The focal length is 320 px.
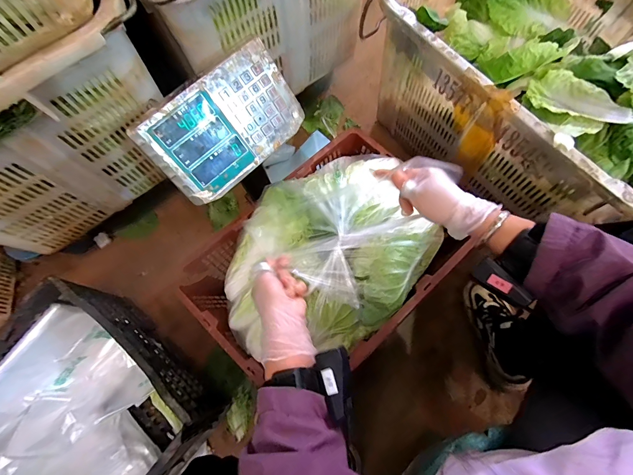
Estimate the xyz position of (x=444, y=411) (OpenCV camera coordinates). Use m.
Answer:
(0.275, 0.375, 0.695)

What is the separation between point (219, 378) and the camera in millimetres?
720

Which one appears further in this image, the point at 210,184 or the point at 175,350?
the point at 175,350

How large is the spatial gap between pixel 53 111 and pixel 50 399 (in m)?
0.60

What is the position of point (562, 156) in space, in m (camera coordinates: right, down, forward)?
(0.379, -0.125, 0.495)

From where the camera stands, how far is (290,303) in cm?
41.2

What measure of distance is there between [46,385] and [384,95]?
1013 millimetres

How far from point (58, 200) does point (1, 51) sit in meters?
0.28

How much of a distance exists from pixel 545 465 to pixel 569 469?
0.86 inches

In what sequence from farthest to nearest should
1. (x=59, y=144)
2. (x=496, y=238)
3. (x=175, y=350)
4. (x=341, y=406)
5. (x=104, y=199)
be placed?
(x=175, y=350), (x=104, y=199), (x=59, y=144), (x=496, y=238), (x=341, y=406)

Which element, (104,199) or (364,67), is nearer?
(104,199)

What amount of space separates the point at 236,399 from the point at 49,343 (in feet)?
1.32

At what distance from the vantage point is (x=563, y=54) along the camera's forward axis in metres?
0.66

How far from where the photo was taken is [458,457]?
0.39 metres

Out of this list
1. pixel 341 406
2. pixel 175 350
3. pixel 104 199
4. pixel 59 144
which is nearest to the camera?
pixel 341 406

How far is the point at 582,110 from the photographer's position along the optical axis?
22.95 inches

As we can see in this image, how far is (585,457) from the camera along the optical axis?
0.762 ft

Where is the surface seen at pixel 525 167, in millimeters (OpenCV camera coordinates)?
(375, -127, 579)

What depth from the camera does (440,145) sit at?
0.74 metres

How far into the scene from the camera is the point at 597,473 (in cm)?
21.5

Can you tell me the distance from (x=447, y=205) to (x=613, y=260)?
6.46 inches

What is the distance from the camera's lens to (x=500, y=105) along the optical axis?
1.722 feet

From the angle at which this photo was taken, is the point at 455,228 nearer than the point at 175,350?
Yes
